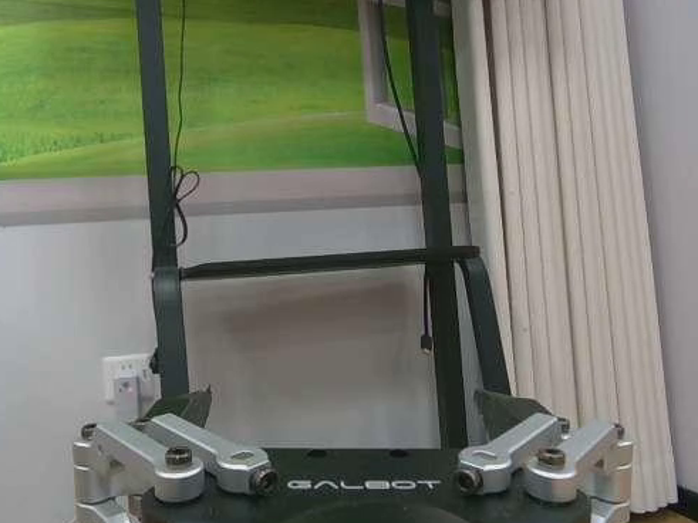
* **lens-to-point at (654, 374) distance:** 118cm
* **depth of the point at (316, 118):** 115cm
* **the point at (366, 368) camera depth:** 116cm
* **the point at (339, 203) z-depth:** 115cm
